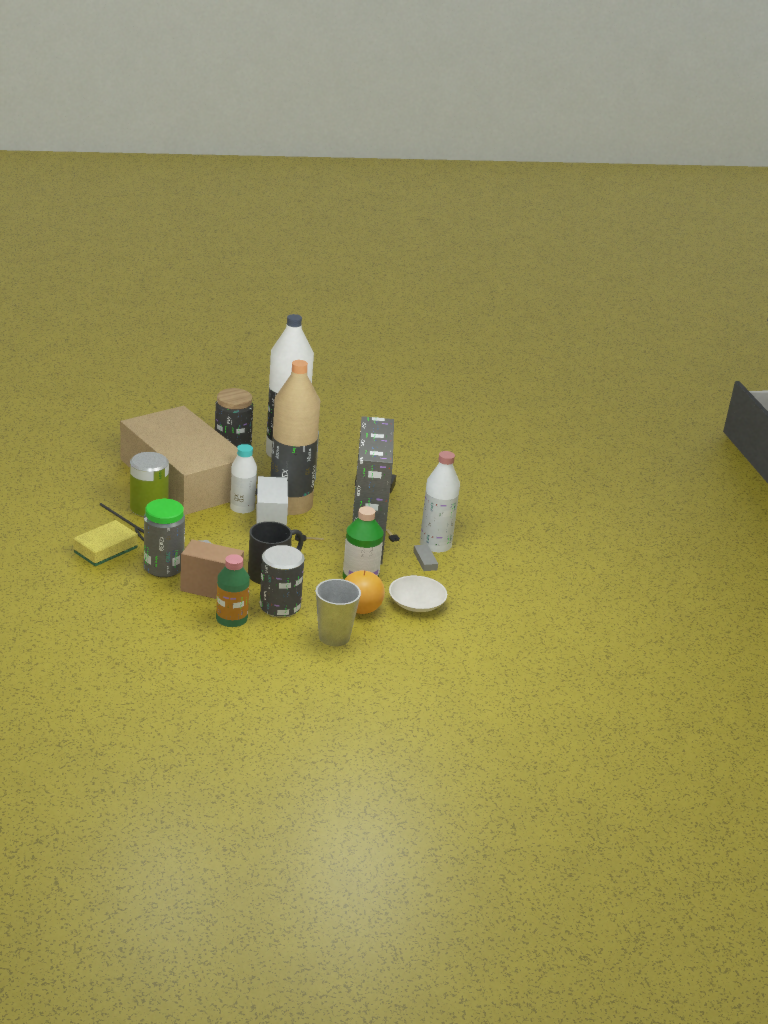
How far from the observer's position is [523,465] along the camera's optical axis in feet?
10.16

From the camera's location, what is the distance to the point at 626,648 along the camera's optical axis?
8.352ft

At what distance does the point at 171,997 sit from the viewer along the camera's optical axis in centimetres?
180.7

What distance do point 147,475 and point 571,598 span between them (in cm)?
83.6

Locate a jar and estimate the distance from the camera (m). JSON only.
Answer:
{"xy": [163, 537], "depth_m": 2.557}

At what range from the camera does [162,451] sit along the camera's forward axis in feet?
9.26

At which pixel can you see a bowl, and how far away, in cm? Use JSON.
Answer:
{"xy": [418, 593], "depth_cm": 263.0}

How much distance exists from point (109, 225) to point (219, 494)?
158.1 cm

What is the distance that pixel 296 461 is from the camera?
277.4cm

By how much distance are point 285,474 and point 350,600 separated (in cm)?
40.4

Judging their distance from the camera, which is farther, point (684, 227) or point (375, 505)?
point (684, 227)

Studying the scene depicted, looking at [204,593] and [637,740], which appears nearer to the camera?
[637,740]

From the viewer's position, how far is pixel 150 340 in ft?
11.40

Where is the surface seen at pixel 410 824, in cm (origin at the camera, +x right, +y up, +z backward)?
(3.9, -46.2, -211.3)

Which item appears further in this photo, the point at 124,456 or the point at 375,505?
the point at 124,456

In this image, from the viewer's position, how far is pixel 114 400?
10.459ft

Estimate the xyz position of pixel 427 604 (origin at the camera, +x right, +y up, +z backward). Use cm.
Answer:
(7.9, -16.8, -260.2)

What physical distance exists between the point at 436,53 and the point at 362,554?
268.5 centimetres

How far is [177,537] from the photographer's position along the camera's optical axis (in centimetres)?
257.0
